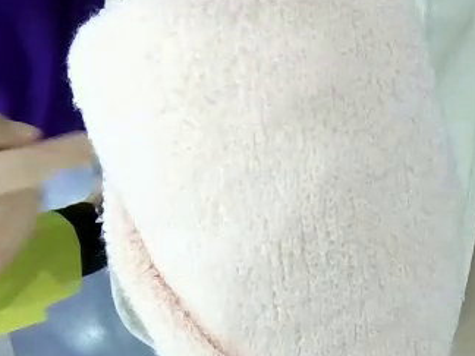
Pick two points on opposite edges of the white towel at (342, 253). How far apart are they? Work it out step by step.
Actual size ≈ 6.2 cm
Opposite edges: (131, 301), (459, 227)
Size in pixels = √((459 - 131)² + (301 - 227)²) = 336 px
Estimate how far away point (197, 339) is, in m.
0.091
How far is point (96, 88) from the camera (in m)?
0.078
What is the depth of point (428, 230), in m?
0.092
